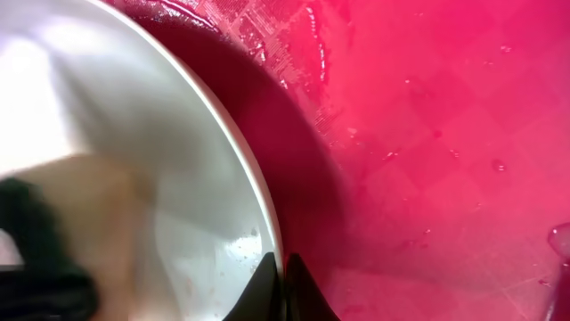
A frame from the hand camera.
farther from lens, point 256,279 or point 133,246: Point 133,246
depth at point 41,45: 11.0cm
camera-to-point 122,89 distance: 10.2cm
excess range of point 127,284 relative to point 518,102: 5.9cm
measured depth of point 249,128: 9.6cm
